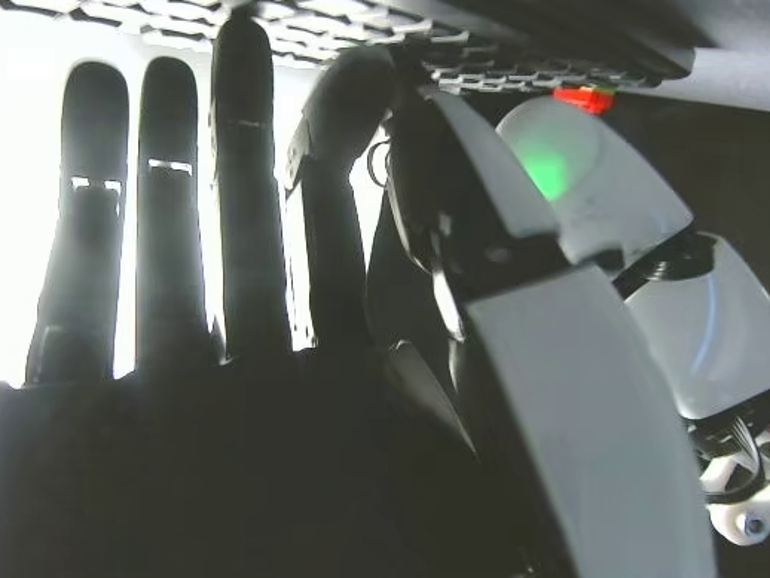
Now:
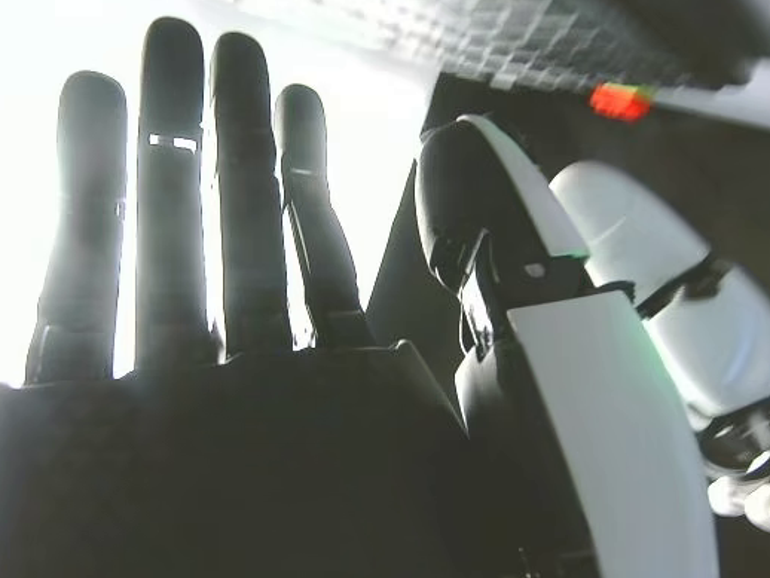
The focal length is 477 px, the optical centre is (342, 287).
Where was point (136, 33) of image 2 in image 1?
hidden
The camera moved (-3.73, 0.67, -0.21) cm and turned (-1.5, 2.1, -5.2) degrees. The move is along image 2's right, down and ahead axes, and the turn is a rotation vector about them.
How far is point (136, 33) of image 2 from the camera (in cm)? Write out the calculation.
In image 1: hidden, so can't triangulate
Depth: about 34.2 cm
